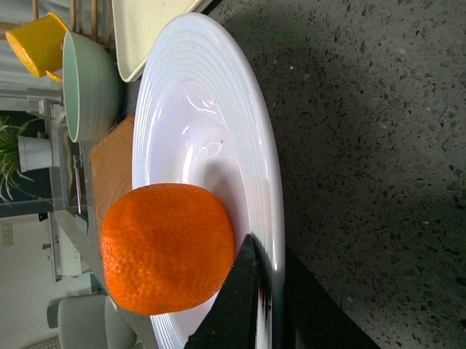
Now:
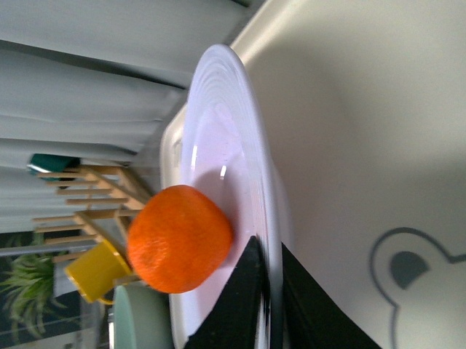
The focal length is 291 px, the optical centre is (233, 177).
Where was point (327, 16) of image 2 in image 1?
out of view
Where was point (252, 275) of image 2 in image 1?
on the gripper
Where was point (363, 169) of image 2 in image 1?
out of view
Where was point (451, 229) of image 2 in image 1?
out of view
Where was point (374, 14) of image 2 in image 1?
out of view
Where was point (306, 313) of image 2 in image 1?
on the gripper
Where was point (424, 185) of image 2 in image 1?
out of view
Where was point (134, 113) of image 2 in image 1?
out of view
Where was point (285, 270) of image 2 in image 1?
on the gripper
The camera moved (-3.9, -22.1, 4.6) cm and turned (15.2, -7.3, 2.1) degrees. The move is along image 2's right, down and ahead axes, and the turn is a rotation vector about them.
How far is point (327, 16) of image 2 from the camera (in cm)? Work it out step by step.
Match in image 1: out of view, so can't triangulate
Depth ~ 14.5 cm
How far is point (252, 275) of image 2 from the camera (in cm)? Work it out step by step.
Match in image 1: it moves with the camera, so can't triangulate
Depth ~ 7.6 cm
